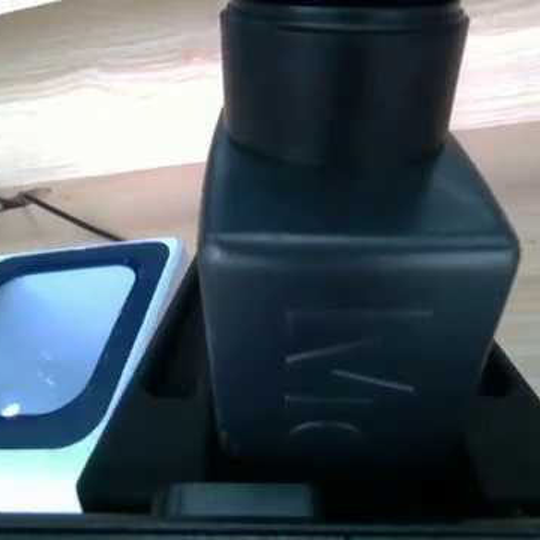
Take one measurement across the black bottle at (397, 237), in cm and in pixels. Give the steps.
Real size ≈ 3.6 cm
Opposite edges: (200, 237), (515, 237)
Size in the image = 515 − 200 = 315 px
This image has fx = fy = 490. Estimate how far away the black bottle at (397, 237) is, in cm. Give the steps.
Depth = focal length × real size / size in the image = 490 × 3.6 / 315 = 5.6 cm
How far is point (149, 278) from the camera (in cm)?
18.2
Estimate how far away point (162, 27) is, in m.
0.418
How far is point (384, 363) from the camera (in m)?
0.061
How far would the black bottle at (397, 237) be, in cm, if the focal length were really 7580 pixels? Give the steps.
Depth = focal length × real size / size in the image = 7580 × 3.6 / 315 = 86.6 cm
